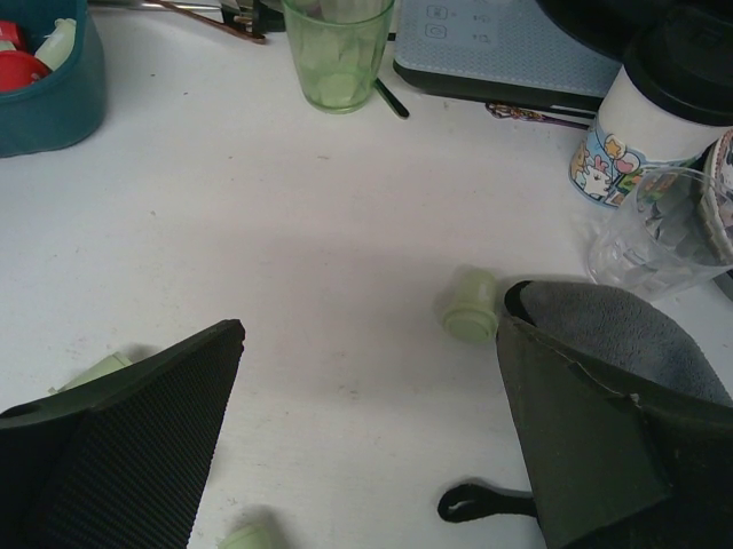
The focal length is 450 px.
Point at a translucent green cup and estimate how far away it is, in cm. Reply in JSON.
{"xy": [337, 52], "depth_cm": 32.0}
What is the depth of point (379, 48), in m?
0.336
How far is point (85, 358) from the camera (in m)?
0.276
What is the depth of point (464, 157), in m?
0.370
